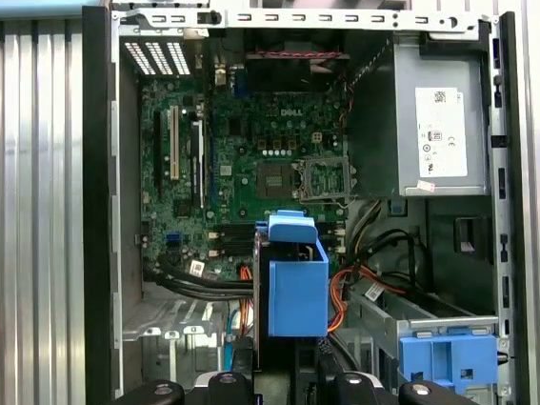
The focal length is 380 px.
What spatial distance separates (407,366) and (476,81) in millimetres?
250

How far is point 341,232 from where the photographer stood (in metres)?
0.44

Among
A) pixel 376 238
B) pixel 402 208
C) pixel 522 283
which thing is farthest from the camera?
pixel 402 208

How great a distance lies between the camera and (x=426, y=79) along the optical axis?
32.7 cm

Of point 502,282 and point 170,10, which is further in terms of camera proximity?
point 502,282

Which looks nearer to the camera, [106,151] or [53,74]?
[106,151]

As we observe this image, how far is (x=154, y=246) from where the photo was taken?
1.448 ft

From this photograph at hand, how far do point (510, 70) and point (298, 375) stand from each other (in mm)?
318

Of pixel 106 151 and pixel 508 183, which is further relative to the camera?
pixel 508 183

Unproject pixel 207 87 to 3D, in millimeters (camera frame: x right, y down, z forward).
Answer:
(-70, -129, 418)

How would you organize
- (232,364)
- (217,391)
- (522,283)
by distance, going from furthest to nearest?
(522,283), (232,364), (217,391)

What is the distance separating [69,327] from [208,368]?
176 mm

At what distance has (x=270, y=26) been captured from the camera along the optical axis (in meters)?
0.30

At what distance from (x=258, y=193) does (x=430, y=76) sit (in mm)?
221

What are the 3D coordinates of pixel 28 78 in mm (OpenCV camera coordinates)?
(-299, -153, 454)

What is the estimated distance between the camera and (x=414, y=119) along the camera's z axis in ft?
1.07

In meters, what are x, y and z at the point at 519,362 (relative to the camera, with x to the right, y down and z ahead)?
(0.208, 0.133, 0.315)

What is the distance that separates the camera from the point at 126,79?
1.259ft

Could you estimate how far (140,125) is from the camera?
44.2cm

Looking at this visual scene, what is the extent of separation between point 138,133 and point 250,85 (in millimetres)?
152

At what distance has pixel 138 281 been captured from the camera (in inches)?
16.97

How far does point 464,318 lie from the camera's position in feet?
1.04

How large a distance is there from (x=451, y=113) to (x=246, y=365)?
293 mm
